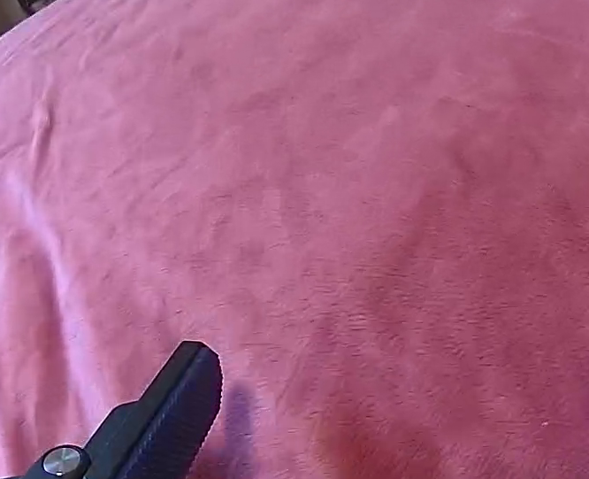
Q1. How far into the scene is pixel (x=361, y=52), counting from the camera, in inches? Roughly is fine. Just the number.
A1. 11

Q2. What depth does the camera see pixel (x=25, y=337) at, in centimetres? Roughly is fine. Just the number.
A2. 20

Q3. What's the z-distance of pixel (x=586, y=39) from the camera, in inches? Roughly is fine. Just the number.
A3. 10

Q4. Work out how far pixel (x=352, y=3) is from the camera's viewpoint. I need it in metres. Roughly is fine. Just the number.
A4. 0.32

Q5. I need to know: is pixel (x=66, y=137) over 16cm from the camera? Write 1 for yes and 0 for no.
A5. 1

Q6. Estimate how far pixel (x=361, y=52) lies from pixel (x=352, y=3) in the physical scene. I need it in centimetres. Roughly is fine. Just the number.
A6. 7

